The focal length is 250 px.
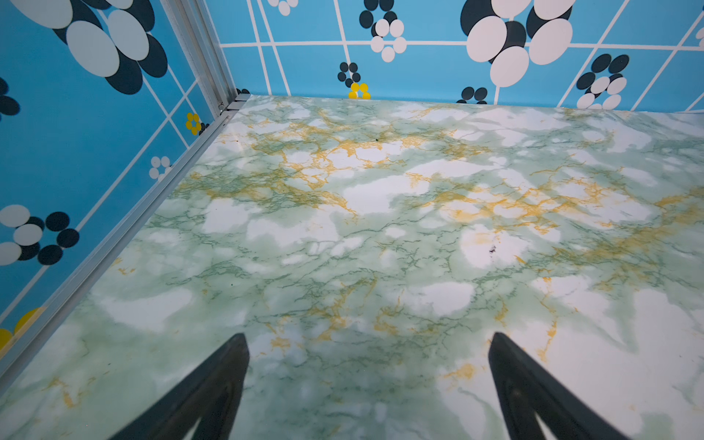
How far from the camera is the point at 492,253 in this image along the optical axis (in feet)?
0.689

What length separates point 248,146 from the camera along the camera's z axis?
309mm

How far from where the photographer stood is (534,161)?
290 millimetres

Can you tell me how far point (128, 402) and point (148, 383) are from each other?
0.41 inches

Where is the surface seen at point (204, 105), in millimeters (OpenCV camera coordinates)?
(-271, -154, 408)

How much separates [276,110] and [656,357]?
44.6 cm

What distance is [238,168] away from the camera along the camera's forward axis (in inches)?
11.09

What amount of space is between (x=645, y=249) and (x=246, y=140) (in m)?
0.425

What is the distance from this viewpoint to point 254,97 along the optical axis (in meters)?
0.392

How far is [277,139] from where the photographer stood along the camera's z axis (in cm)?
31.9

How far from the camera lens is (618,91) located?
39.4 cm

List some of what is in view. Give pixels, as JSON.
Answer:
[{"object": "metal rail", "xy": [114, 235]}]

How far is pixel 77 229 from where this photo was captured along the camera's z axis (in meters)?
0.249

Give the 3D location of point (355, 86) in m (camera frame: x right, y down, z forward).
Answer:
(-0.021, -0.188, 0.419)

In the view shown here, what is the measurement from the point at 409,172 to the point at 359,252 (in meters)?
0.112

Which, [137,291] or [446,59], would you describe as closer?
[137,291]

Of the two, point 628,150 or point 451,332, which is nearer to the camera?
point 451,332

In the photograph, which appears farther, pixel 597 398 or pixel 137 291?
pixel 137 291
